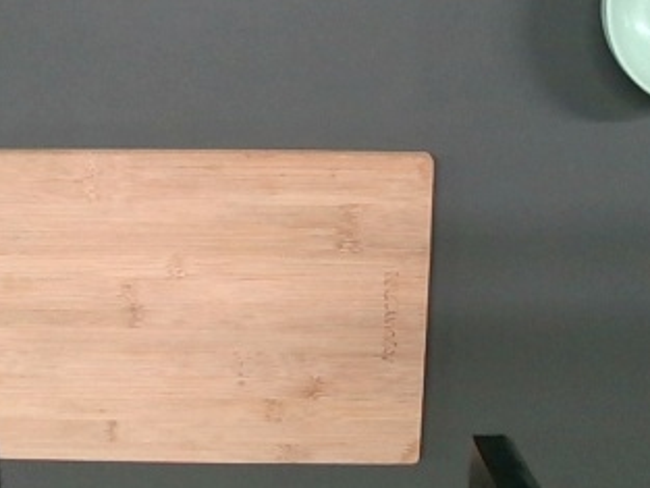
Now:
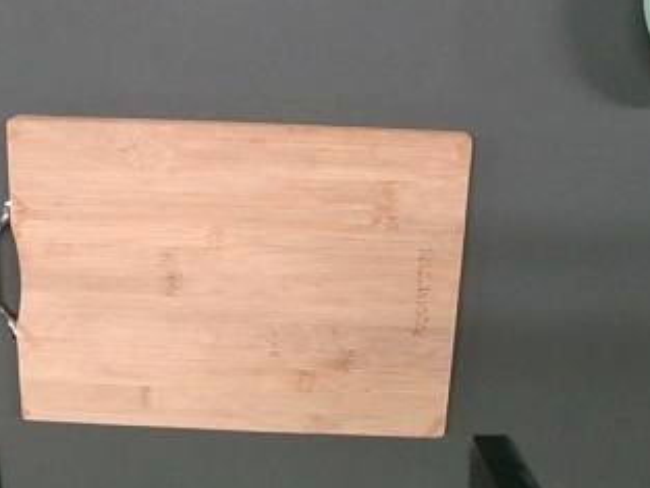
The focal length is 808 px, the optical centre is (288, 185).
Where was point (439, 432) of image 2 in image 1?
[413, 459]
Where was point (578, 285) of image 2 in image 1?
[549, 304]
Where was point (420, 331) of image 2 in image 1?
[389, 355]
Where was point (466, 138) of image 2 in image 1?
[427, 158]
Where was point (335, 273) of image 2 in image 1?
[299, 299]
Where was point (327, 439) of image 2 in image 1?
[299, 468]
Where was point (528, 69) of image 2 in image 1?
[488, 86]
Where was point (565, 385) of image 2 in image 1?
[540, 406]
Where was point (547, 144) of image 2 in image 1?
[510, 161]
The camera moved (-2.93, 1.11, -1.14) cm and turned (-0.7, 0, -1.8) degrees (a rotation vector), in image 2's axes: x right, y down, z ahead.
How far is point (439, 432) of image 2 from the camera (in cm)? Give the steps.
Same point in image 1: (413, 459)
Lens distortion: small
With the camera's turn undone = (413, 459) rotated by (0.7, 0, 1.8) degrees = (404, 452)
Disparity in x = 404 - 439 = -35 px
Pixels from centre = 404 - 288 = 116 px
Depth = (focal length * move right - pixels from centre * move ahead) / disparity = (808 * (-2.93) - 116 * (-1.14)) / (-35) = (-2367.44 - (-132.24)) / (-35) = -2235.2 / (-35) = 63.9 cm
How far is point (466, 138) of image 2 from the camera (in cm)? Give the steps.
Same point in image 1: (427, 158)
Lens distortion: small
With the camera's turn undone = (427, 158) rotated by (0.7, 0, 1.8) degrees = (428, 152)
Disparity in x = 428 - 466 = -38 px
Pixels from centre = 428 - 288 = 140 px
Depth = (focal length * move right - pixels from centre * move ahead) / disparity = (808 * (-2.93) - 140 * (-1.14)) / (-38) = (-2367.44 - (-159.6)) / (-38) = -2207.84 / (-38) = 58.1 cm
